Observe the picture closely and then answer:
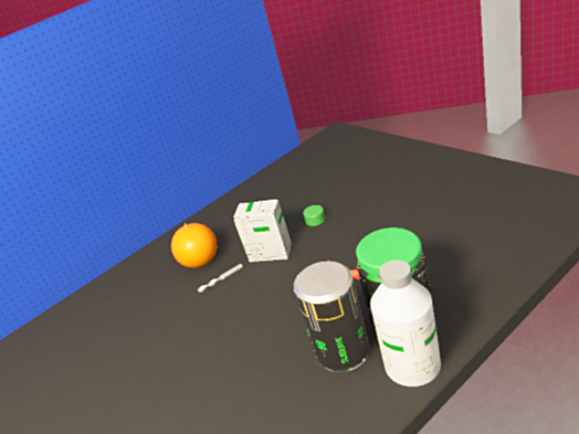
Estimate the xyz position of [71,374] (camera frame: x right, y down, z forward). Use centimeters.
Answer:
(-30.8, 22.4, 75.3)

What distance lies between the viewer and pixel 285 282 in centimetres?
80.6

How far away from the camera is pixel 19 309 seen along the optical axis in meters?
1.033

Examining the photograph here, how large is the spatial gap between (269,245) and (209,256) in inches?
4.00

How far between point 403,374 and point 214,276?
36.1 cm

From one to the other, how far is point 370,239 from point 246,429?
10.32 inches

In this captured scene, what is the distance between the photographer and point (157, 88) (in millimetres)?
1090

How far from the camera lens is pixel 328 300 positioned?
0.580 meters

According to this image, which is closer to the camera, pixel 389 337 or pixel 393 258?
pixel 389 337

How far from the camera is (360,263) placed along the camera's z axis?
2.093 feet

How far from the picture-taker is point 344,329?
60.6 cm

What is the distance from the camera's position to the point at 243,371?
0.684 m

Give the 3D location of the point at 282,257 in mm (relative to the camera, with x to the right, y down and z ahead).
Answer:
(-11, 64, 850)

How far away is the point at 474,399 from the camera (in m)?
1.599

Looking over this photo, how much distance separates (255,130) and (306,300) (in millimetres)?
759

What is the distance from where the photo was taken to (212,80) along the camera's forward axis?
3.828 ft

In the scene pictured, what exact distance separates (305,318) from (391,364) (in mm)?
106

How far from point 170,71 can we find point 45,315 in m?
0.532

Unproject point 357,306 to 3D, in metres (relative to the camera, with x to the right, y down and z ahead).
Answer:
(0.075, 0.100, 0.613)
